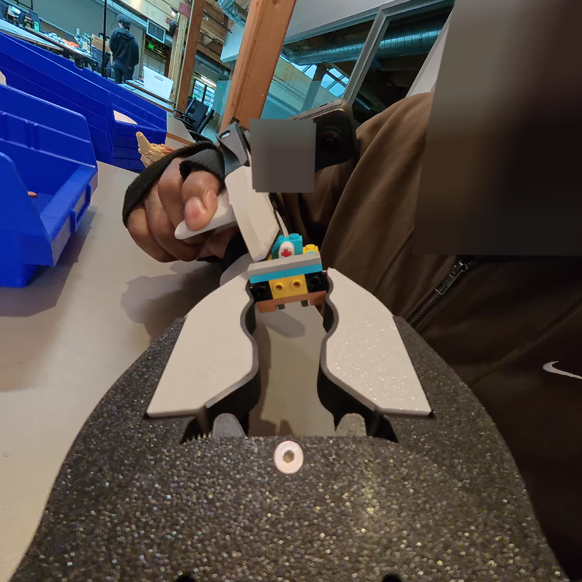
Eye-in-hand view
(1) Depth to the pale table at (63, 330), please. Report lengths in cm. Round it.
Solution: 18 cm.
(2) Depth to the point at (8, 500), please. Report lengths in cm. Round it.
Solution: 11 cm.
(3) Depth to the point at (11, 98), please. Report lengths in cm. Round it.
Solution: 25 cm.
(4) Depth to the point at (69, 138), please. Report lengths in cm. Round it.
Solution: 28 cm.
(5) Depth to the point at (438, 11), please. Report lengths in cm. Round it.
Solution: 232 cm.
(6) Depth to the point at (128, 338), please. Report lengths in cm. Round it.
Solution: 19 cm.
